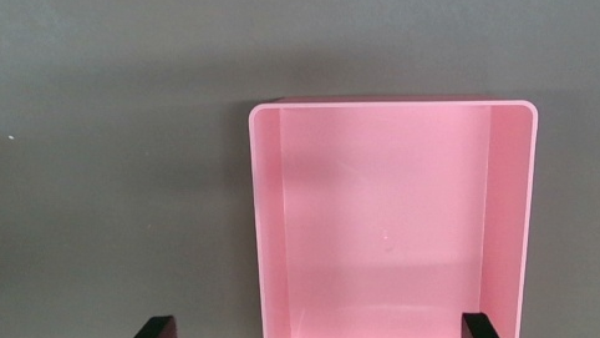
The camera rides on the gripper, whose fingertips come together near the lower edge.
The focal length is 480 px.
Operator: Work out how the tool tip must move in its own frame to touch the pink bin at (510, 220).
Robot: Right: 16.5 cm; down: 4.4 cm; forward: 28.8 cm.
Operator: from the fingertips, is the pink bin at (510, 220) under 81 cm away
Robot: Yes.
